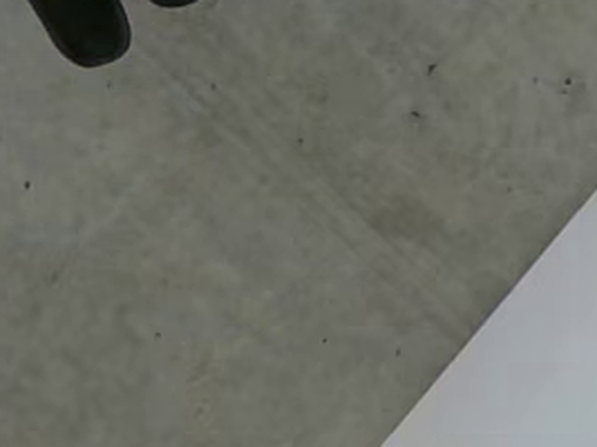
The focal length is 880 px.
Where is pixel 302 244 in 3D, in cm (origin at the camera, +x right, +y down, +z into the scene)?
(0.5, 1.6, 67.2)

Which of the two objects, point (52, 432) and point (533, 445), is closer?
point (533, 445)

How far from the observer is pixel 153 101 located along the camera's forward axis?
663 mm

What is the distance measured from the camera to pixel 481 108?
0.699 meters

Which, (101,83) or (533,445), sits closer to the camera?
(533,445)

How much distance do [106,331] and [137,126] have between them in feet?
0.489

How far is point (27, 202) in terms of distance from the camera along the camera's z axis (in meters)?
0.647

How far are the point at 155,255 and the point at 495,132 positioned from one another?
0.921ft

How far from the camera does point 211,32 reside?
2.205 ft

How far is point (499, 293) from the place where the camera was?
69.1 cm

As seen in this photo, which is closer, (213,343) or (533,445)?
(533,445)

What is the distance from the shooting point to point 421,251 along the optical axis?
0.685 meters

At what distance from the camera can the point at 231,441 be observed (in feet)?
2.153

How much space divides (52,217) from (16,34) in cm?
13.0

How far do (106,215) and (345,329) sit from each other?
19.2cm

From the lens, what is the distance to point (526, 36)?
70.8 centimetres

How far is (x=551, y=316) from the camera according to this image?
571 millimetres

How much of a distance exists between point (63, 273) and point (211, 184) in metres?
0.120

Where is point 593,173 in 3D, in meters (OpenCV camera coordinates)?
(0.246, -0.043, 0.709)

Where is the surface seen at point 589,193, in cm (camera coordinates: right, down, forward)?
(24.2, -2.6, 70.8)

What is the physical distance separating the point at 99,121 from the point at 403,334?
0.272m
